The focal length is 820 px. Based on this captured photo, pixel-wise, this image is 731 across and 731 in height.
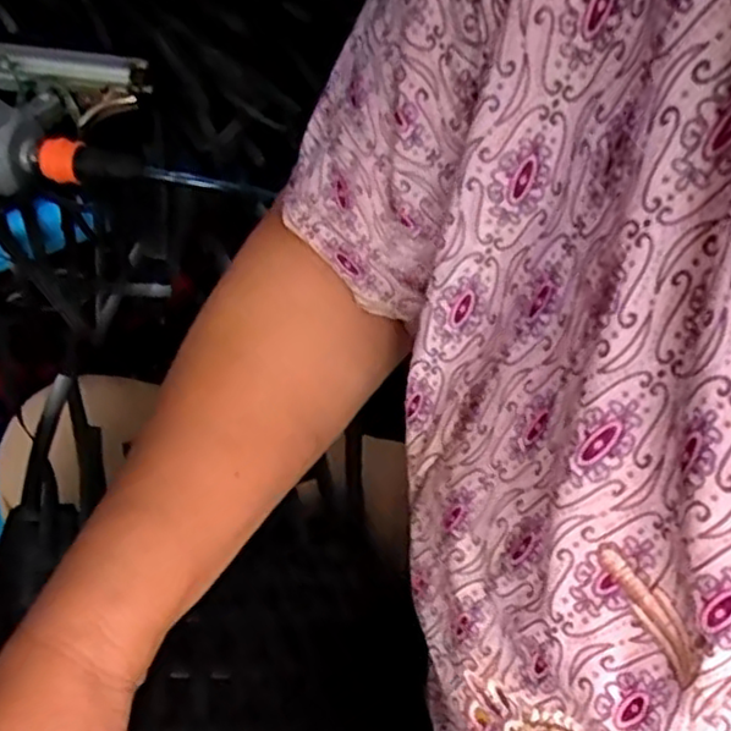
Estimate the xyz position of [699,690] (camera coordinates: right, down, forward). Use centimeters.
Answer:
(7.5, 7.3, 18.7)

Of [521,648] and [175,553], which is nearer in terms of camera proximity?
[521,648]

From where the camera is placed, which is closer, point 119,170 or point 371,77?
point 371,77

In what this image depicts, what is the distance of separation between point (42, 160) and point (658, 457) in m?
0.435

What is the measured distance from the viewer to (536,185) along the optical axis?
237 mm

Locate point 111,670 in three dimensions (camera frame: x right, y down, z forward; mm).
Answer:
(-77, 92, 234)

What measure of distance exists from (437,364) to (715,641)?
12.8cm

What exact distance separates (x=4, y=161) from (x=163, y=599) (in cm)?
37.6

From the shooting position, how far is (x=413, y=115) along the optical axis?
268 mm

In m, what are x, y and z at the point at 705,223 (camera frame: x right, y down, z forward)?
(0.071, -0.029, 0.188)

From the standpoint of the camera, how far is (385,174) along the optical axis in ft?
0.963

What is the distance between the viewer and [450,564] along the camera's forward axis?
258 millimetres

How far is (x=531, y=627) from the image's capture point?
0.225 metres

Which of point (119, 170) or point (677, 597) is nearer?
point (677, 597)

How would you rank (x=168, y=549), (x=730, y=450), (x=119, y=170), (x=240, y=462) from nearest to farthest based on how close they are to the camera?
(x=730, y=450) < (x=168, y=549) < (x=240, y=462) < (x=119, y=170)

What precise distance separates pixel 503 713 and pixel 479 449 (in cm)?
8.2

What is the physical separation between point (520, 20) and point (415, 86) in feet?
0.174

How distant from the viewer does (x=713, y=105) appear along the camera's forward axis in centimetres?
18.3

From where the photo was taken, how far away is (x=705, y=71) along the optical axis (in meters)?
0.182

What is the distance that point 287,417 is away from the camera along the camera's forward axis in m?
0.315

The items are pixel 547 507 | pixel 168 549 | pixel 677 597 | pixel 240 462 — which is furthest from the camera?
pixel 240 462

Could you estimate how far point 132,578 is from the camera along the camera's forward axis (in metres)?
0.246

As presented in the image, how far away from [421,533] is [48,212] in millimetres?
404
